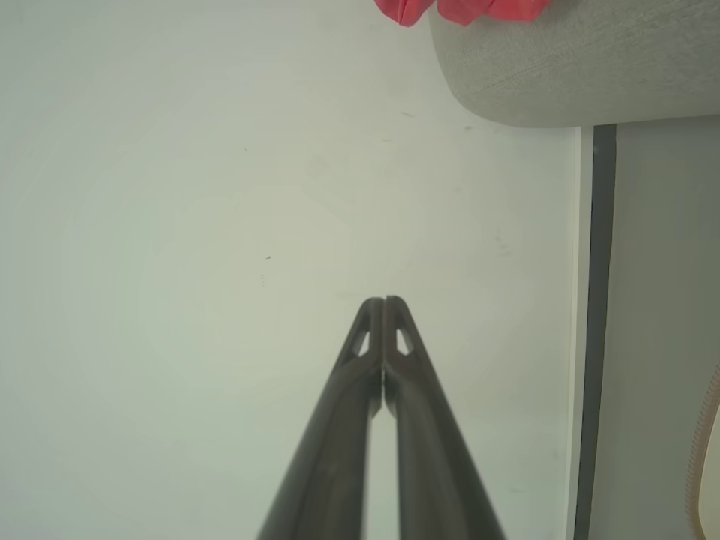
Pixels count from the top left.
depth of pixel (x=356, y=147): 59 cm
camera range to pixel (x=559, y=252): 64 cm
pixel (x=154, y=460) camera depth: 68 cm
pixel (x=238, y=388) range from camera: 66 cm
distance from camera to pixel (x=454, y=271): 64 cm
